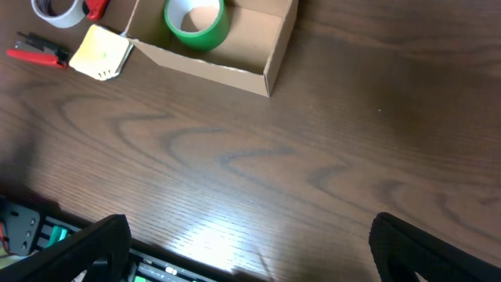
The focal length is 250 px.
Q: in the gripper's frame, how should the end effector translate to align with the box located at <244, 52>?
[1] 0.8 cm left, 3.1 cm down [2] 0.8 cm left, 3.1 cm up
Answer: 2
How far forward is the green-edged tape roll located at <204, 39>, measured from the fingertips along where the gripper points?
[1] 32.1 cm [2] 69.4 cm
Answer: 1
What's the lateral misalignment of the green-edged tape roll located at <204, 39> relative to the jaws?
[1] 6.5 cm left [2] 6.5 cm right
Answer: 1
Identify whether the end effector should move up or down in the wrist image to point at the green-edged tape roll located at <204, 39>.
[1] up [2] down
Answer: 1
